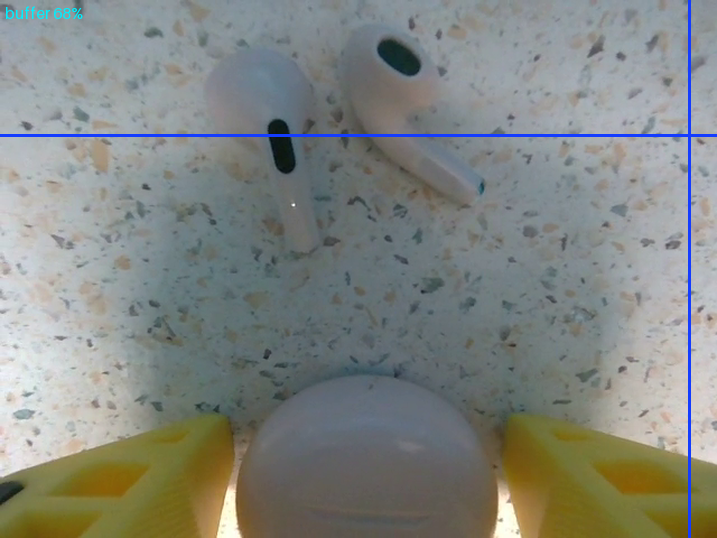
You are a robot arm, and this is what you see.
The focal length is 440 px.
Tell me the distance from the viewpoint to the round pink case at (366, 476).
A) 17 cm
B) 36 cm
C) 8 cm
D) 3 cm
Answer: C
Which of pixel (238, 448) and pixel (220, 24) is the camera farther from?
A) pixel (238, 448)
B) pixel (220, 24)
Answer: A
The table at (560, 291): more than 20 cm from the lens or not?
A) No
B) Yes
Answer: A
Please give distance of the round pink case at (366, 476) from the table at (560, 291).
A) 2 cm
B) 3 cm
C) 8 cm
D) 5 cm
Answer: D
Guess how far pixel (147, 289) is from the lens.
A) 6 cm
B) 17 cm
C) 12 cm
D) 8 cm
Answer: D
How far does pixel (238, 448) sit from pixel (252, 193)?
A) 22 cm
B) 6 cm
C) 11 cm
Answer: B
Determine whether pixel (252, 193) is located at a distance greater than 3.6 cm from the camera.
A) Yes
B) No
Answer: A
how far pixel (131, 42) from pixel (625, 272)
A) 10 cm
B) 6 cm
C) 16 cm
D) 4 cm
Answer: A
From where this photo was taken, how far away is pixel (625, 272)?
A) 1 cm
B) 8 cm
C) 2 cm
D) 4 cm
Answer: B
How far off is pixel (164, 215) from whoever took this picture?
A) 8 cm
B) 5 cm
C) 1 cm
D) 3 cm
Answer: A
